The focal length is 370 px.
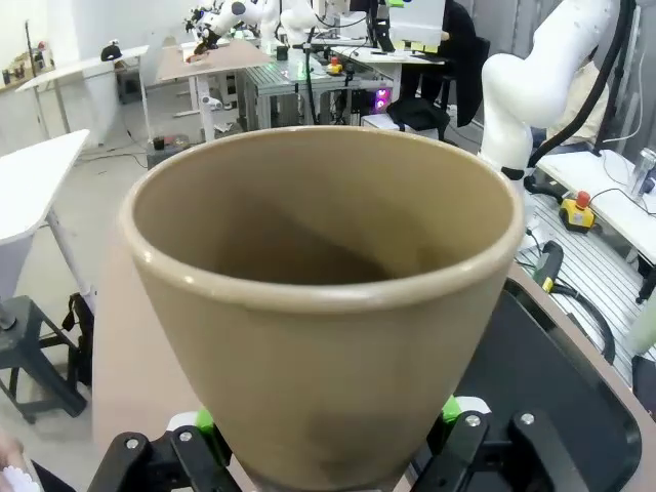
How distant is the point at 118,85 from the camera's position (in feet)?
12.06

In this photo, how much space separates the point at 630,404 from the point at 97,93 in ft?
13.02

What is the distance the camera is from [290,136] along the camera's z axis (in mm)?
104

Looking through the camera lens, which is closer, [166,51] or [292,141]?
[292,141]

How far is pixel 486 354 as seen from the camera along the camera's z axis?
39.0 centimetres

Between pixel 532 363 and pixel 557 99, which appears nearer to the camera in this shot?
pixel 532 363

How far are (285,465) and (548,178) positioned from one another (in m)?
1.14

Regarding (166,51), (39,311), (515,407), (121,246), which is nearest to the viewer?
(515,407)

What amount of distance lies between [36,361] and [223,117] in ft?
8.53

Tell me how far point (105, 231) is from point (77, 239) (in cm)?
19.8

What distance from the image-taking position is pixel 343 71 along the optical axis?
196.6 cm

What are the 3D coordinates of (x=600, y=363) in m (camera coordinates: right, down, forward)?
(0.353, 0.147, 0.370)

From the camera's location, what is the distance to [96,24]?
277.0 cm

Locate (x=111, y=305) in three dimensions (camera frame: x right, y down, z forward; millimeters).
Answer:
(-283, 75, 431)

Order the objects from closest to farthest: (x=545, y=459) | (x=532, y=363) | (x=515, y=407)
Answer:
(x=545, y=459) → (x=515, y=407) → (x=532, y=363)

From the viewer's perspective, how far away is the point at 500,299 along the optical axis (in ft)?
1.49

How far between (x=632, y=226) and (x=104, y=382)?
3.821 feet

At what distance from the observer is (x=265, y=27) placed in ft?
7.49

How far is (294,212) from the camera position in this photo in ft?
0.38

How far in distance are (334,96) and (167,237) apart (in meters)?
2.41

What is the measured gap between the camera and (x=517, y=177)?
0.69 meters

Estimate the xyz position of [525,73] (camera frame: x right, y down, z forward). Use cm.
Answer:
(36.1, -31.8, 55.4)

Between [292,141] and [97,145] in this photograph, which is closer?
[292,141]
